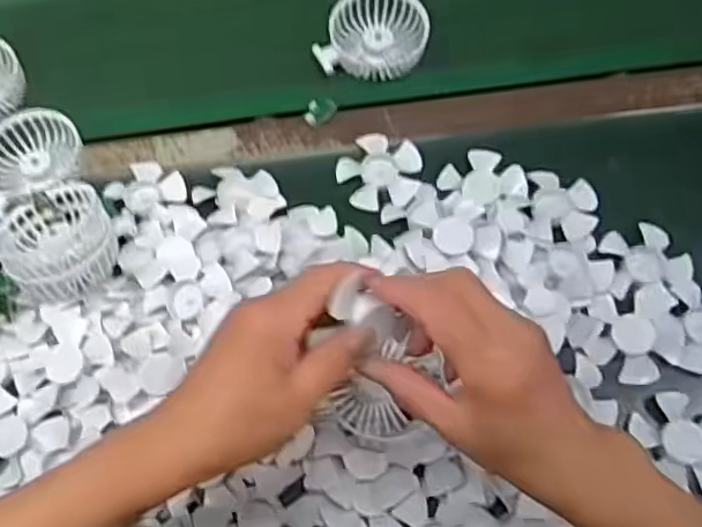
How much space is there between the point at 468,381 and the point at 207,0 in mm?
703

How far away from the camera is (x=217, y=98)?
0.935 metres

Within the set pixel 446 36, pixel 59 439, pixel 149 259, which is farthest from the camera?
pixel 446 36

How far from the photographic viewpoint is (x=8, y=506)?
340 mm

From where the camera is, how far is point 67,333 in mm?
525

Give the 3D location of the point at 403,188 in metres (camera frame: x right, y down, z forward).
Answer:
(0.042, -0.064, 0.596)

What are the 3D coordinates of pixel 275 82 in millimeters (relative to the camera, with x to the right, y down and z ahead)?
(-104, -240, 910)

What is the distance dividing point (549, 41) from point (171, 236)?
414mm

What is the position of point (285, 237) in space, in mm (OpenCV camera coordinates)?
(-55, -21, 557)

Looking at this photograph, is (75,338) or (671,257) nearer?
(75,338)

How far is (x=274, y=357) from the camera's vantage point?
0.336 m

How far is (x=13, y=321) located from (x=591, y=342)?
1.501 ft

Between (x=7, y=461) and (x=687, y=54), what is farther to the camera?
(x=687, y=54)

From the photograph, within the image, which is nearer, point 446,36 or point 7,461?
point 7,461

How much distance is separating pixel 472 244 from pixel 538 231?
0.067 metres

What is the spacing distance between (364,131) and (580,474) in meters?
0.371

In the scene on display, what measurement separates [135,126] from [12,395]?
52.3cm

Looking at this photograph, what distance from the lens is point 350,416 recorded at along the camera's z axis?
0.500 meters

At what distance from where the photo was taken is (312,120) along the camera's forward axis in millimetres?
625

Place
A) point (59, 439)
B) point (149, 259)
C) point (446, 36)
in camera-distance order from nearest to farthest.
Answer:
point (59, 439)
point (149, 259)
point (446, 36)

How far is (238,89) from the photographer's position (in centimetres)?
92.4

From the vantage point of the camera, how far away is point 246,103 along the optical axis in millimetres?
931

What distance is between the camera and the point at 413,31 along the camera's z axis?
647 mm
